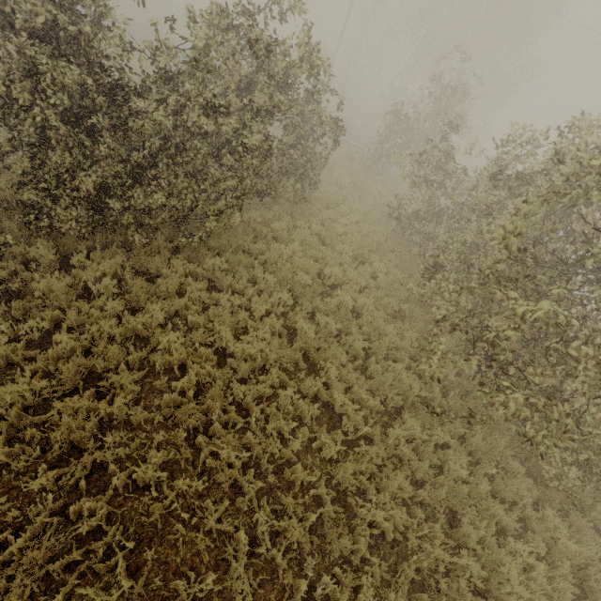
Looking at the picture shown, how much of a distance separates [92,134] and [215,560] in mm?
7404

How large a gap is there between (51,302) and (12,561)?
3837 mm

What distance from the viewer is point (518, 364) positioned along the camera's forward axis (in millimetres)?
5113

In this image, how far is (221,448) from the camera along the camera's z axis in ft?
16.0

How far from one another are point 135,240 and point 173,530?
17.9ft

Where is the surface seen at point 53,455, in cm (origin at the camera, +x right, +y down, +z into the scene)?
(-337, 213, 411)

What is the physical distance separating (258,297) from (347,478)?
4.55 meters

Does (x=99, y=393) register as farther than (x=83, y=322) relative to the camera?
No

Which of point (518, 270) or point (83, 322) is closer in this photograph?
point (518, 270)

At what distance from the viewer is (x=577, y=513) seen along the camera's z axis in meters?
6.16

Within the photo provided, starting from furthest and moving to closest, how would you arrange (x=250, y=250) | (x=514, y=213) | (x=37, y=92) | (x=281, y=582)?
(x=250, y=250) > (x=37, y=92) > (x=514, y=213) > (x=281, y=582)

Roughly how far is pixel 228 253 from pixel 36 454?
5644 mm

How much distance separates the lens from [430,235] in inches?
408

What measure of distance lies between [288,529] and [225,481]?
3.87 ft

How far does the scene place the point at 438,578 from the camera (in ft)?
14.3

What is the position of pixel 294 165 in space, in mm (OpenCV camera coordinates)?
(-206, -4551, 10148)

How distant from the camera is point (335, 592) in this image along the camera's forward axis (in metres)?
4.04

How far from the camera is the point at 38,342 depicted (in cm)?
533

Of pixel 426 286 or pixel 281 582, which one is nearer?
pixel 281 582

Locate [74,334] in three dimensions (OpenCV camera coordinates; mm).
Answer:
(-3993, 606, 5312)

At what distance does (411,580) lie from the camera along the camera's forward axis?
4578 mm

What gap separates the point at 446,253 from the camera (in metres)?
7.98

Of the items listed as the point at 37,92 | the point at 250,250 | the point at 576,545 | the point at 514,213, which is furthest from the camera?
the point at 250,250
